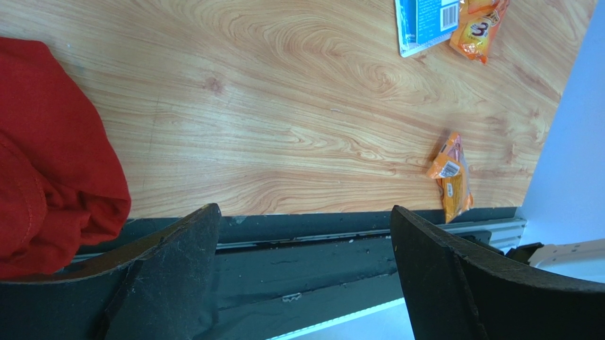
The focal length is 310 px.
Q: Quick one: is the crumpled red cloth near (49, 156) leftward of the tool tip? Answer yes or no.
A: yes
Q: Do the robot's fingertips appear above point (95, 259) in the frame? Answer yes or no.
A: Yes.
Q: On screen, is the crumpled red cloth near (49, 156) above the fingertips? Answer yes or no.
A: Yes.
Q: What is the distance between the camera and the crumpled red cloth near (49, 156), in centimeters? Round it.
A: It's about 18 cm away.
